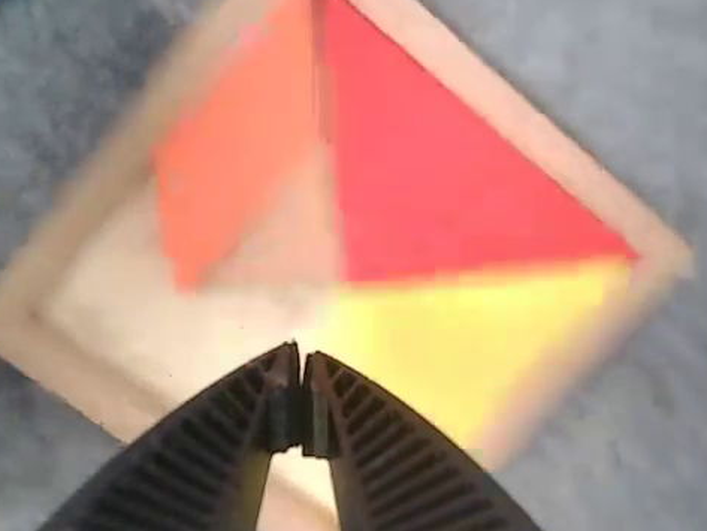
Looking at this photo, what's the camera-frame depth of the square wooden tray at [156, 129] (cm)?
Measured from the camera, the square wooden tray at [156, 129] is 14.9 cm away.

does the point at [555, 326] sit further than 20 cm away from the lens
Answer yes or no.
No

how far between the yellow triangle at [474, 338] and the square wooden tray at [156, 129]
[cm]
The distance separating the yellow triangle at [474, 338] and the square wooden tray at [156, 129] is roughly 8.7 cm.

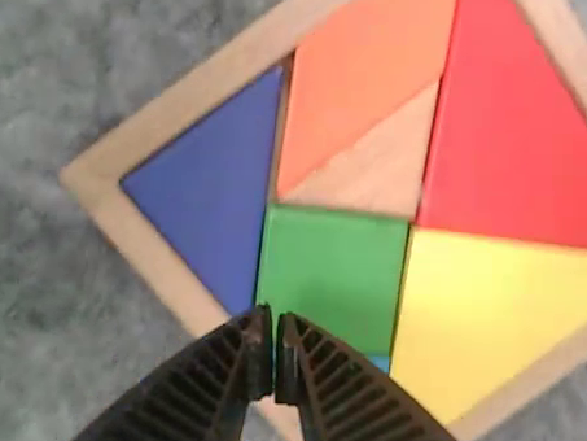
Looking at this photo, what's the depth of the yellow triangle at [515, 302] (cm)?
Measured from the camera, the yellow triangle at [515, 302] is 14.9 cm away.

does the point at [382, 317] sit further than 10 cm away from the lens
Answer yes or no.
Yes

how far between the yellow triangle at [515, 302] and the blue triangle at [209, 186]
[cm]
The distance separating the yellow triangle at [515, 302] and the blue triangle at [209, 186] is roughly 8.4 cm.

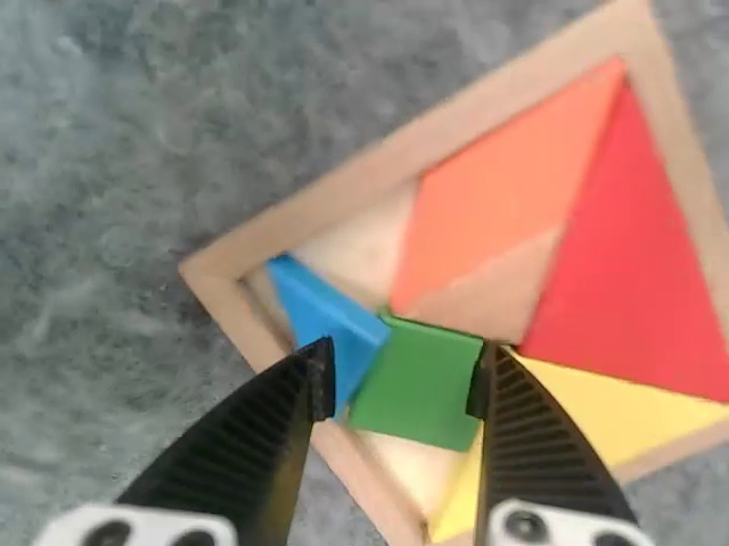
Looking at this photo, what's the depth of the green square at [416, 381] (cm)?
Measured from the camera, the green square at [416, 381] is 13.7 cm away.

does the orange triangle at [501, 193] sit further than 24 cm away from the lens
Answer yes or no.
No

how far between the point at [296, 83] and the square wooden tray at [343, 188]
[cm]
The distance separating the point at [296, 83] and the square wooden tray at [343, 188] is roughly 2.6 cm.

